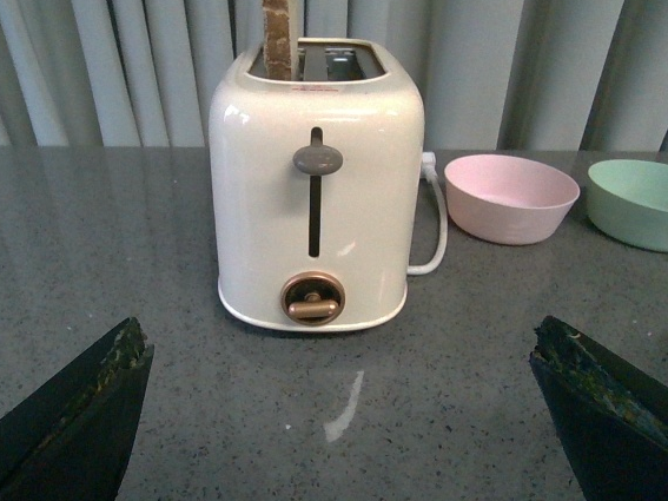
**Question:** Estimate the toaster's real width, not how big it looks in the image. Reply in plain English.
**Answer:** The real width of the toaster is roughly 0.117 m.

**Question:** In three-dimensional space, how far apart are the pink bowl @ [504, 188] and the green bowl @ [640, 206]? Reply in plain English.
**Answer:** The green bowl @ [640, 206] lies at a distance from the pink bowl @ [504, 188] of about 0.121 m.

